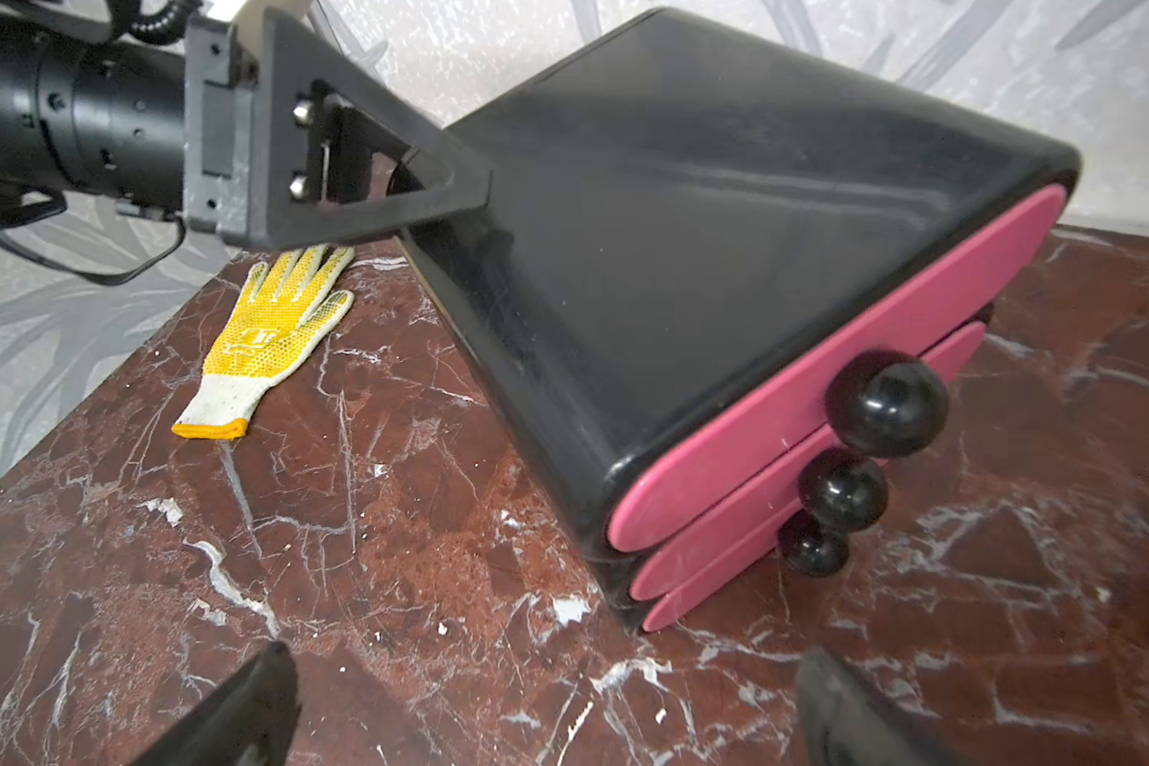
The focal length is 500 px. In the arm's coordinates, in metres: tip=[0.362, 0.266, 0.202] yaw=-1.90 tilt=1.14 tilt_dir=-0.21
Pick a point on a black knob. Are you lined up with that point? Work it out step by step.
Black knob: at (885, 402)
Spot straight below the gripper: (645, 744)
Error right in the image ≈ 0.091 m
Error up in the image ≈ 0.064 m
Image right, in the arm's axes = (cos(yaw), sin(yaw)) = (cos(-1.90), sin(-1.90)) = (-0.323, -0.946)
Image up, in the arm's axes = (-sin(yaw), cos(yaw)) = (0.946, -0.323)
Move = error right × image right + error up × image up = 0.091 × (-0.323, -0.946) + 0.064 × (0.946, -0.323) = (0.031, -0.107) m
New position = tip + move = (0.362, 0.266) + (0.031, -0.107) = (0.393, 0.159) m
Distance to move = √(0.031² + (-0.107)²) = 0.111 m
Lined up (within 0.02 m)? 0.111 ≥ 0.02, so no
